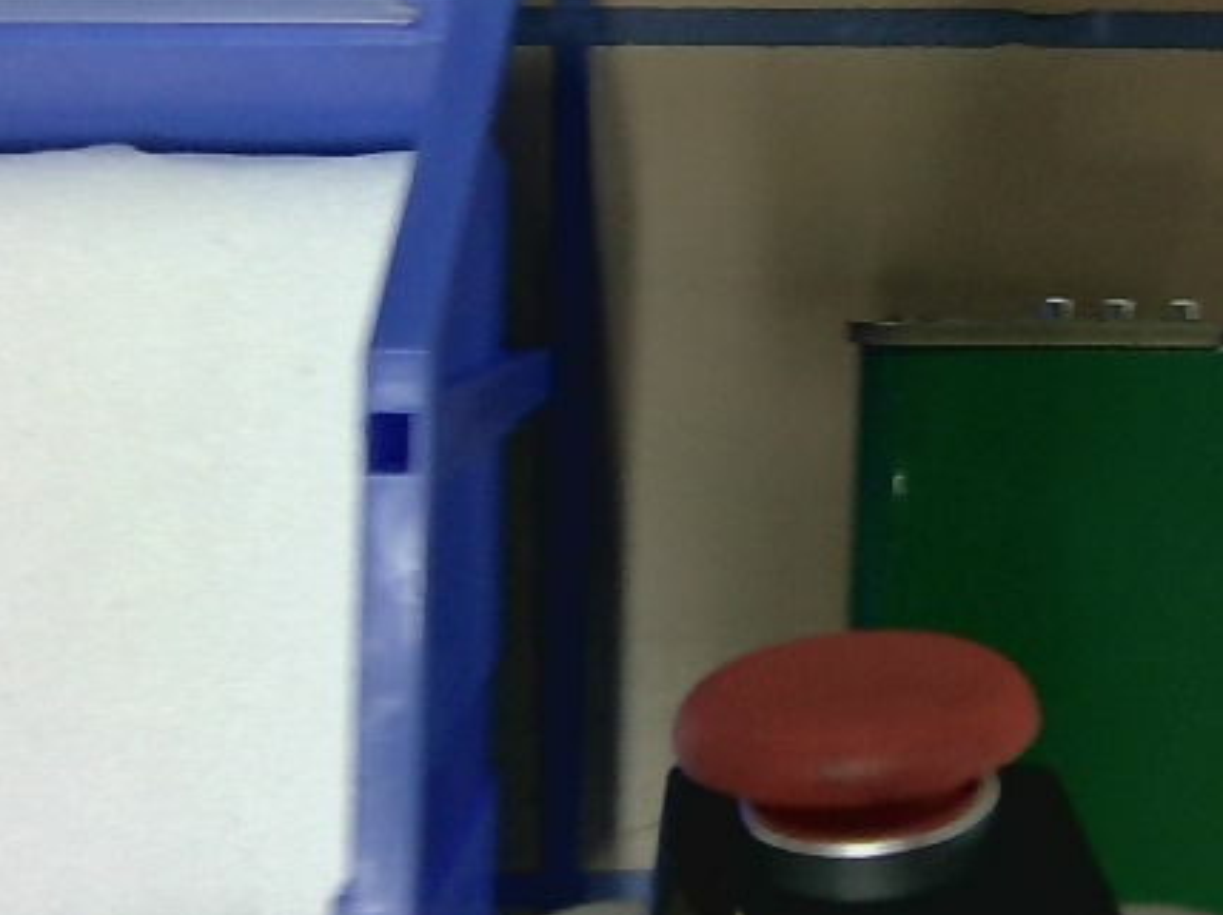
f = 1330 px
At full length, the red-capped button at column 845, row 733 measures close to 4.0 cm.
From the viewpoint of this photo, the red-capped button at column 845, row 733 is 14.0 cm away.
